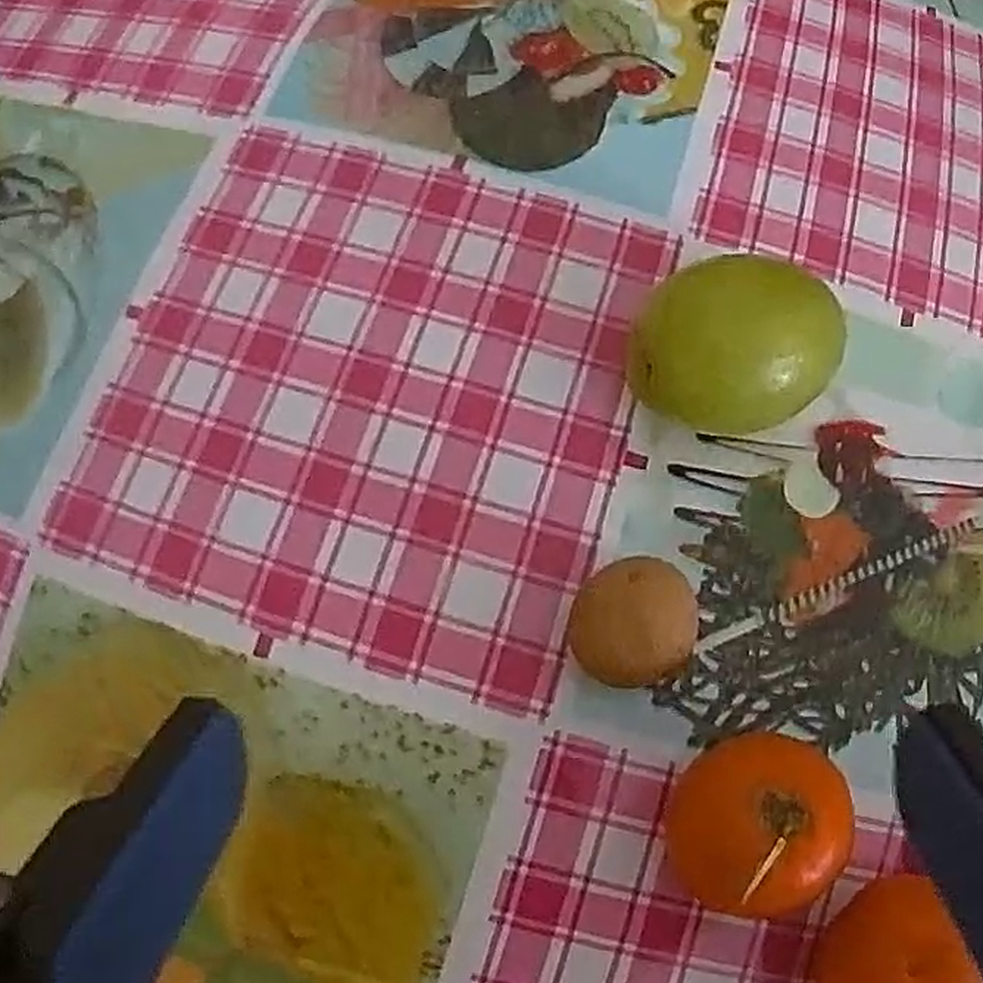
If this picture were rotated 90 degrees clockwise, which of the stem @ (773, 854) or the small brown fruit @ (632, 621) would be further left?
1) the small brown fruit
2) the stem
2
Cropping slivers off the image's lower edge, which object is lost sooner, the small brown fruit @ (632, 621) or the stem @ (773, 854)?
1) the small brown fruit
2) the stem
2
